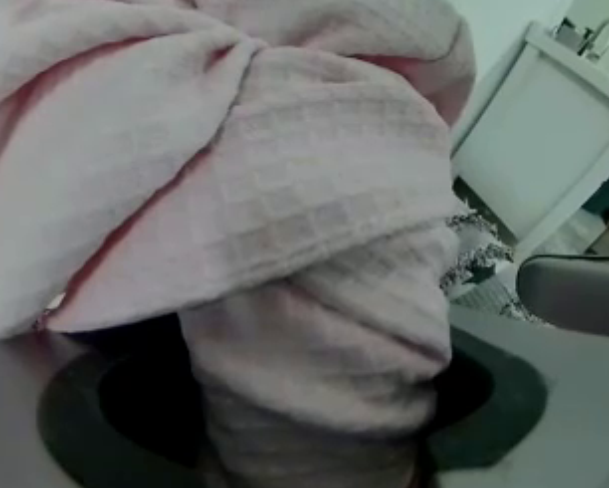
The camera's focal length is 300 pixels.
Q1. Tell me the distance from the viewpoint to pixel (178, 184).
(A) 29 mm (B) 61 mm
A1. B

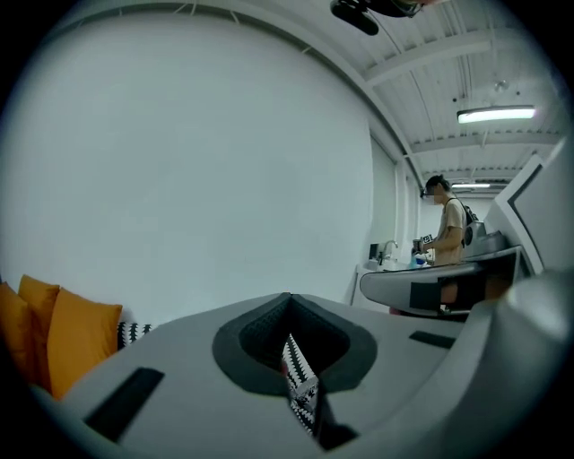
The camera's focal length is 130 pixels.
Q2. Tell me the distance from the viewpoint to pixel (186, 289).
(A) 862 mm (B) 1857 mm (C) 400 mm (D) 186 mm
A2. C

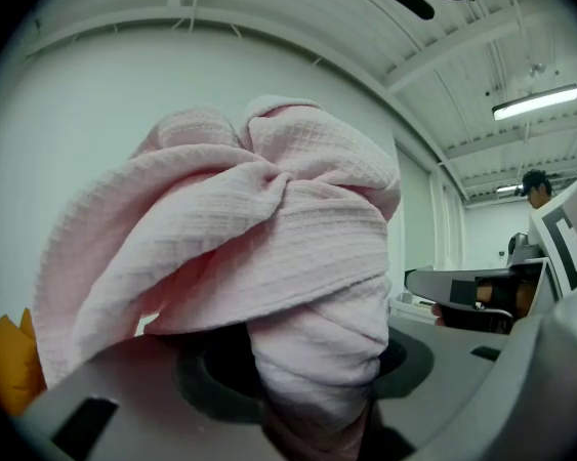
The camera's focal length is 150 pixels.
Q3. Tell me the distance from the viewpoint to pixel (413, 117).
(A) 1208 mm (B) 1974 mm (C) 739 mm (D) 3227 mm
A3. A

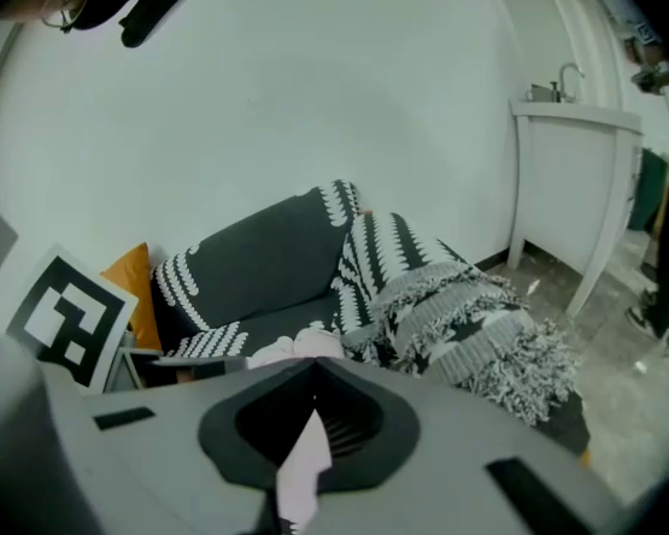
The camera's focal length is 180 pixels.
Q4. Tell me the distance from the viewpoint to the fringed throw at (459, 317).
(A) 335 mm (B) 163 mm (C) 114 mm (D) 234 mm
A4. B

